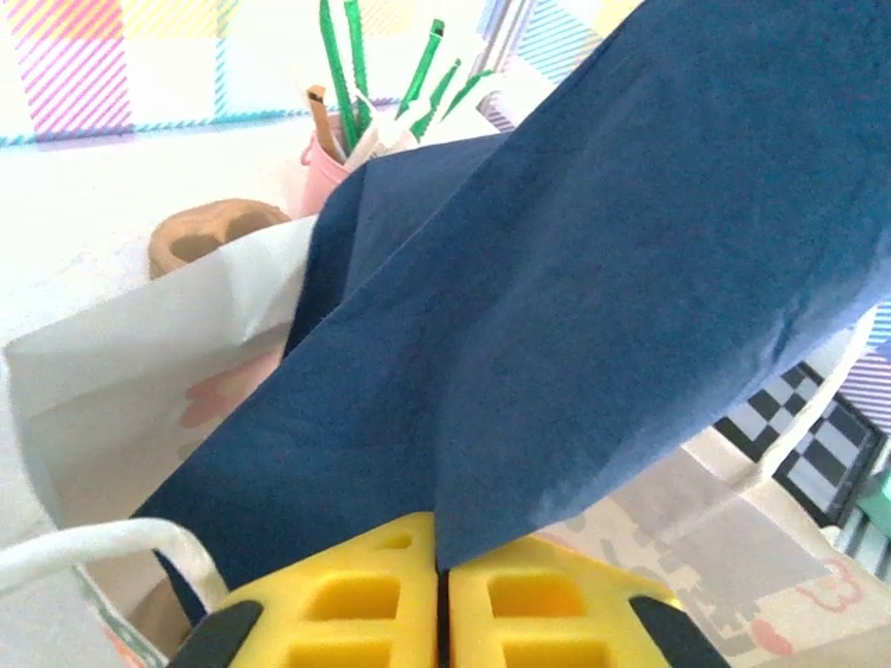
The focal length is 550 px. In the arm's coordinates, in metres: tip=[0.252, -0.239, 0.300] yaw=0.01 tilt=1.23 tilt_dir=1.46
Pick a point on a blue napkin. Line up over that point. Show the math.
Blue napkin: at (585, 279)
Where the gripper would land: (442, 542)
Error right in the image ≈ 0.003 m
Error up in the image ≈ 0.017 m
Image right, in the arm's axes = (cos(yaw), sin(yaw)) = (cos(0.01), sin(0.01)) = (1.000, 0.010)
Image up, in the arm's axes = (-sin(yaw), cos(yaw)) = (-0.010, 1.000)
Move = error right × image right + error up × image up = 0.003 × (1.000, 0.010) + 0.017 × (-0.010, 1.000) = (0.003, 0.017) m
Goal = tip + move = (0.252, -0.239) + (0.003, 0.017) = (0.255, -0.222) m
Distance to move = √(0.003² + 0.017²) = 0.017 m
Lined up before the move (within 0.02 m)? 0.017 < 0.02, so yes
